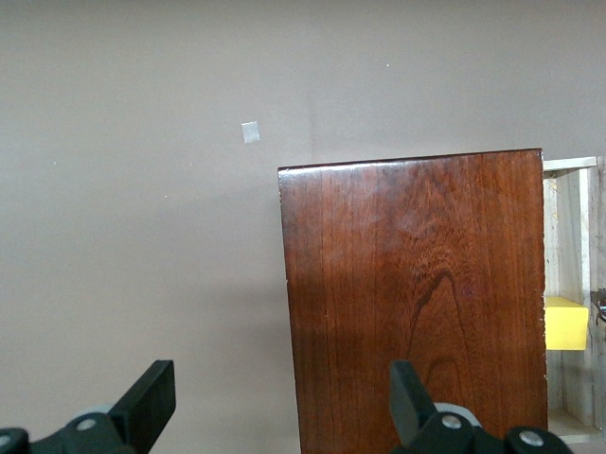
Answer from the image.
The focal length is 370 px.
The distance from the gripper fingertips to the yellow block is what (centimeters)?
39.4
